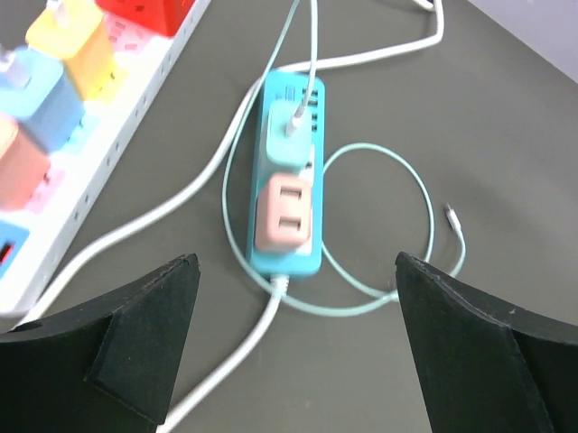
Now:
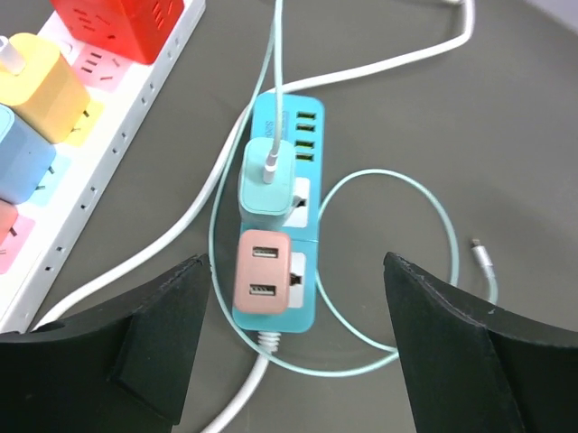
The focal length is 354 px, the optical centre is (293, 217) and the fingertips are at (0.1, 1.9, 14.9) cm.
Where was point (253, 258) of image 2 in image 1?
[280, 198]
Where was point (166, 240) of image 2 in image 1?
[181, 199]
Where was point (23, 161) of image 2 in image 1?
[60, 112]
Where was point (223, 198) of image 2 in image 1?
[234, 163]
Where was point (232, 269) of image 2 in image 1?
[244, 223]
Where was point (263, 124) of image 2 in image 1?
[273, 96]
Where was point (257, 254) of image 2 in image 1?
[283, 196]
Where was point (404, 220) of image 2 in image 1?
[390, 188]
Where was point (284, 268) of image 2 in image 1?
[307, 208]
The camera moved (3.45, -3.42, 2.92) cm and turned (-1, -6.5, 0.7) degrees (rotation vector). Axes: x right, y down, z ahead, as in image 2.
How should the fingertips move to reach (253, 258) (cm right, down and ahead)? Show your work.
Same point in image 1: (280, 198)
Lens distortion: small
With the camera's turn undone = (280, 198) rotated by (1, 6.5, -0.7) degrees = (320, 192)
Shift in x = 320 − 253 = 67 px
Pixels from centre = 320 − 293 = 27 px
Depth = (focal length × move right − pixels from centre × move ahead) ÷ shift = (354 × 3.45 − 27 × 2.92) ÷ 67 = (1221.3 − 78.84) ÷ 67 = 1142.46 ÷ 67 = 17.1 cm
Right of the camera = (x − centre x) × depth ÷ focal length = (253 − 293) × 17.1 ÷ 354 = -1.9 cm
Down from the camera = (y − centre y) × depth ÷ focal length = (258 − 217) × 17.1 ÷ 354 = 2.0 cm
From the fingertips = (right, down, depth) − fingertips = (-1.9, 2.0, 17.1) − (0.1, 1.9, 14.9) = (-2.0, 0.1, 2.2) cm
If I closed now, would that point be between the fingertips? maybe
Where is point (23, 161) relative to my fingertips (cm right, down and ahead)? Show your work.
Same point in image 1: (60, 112)
Lens distortion: small
With the camera's turn undone = (60, 112) rotated by (1, 6.5, -0.7) degrees = (112, 115)
Shift in x = 112 − 23 = 89 px
Pixels from centre = 112 − 293 = -181 px
Depth = (focal length × move right − pixels from centre × move ahead) ÷ shift = (354 × 3.45 − (-181) × 2.92) ÷ 89 = (1221.3 − (-528.52)) ÷ 89 = 1749.82 ÷ 89 = 19.7 cm
Right of the camera ≈ -15.3 cm
Down from the camera ≈ -3.1 cm
From the fingertips = (right, down, depth) − fingertips = (-15.3, -3.1, 19.7) − (0.1, 1.9, 14.9) = (-15.4, -5.0, 4.8) cm
If I closed now, would that point be between the fingertips? no
